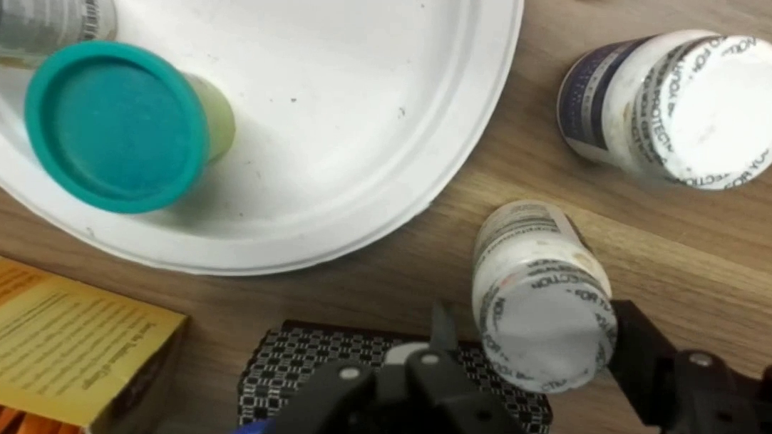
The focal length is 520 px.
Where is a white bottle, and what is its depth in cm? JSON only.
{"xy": [678, 107], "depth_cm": 13.6}
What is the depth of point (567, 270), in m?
0.145
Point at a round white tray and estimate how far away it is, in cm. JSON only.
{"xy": [361, 83], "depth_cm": 20.8}
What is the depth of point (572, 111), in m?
0.191
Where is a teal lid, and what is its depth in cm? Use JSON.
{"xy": [113, 111], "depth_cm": 16.2}
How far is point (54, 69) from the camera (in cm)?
15.2
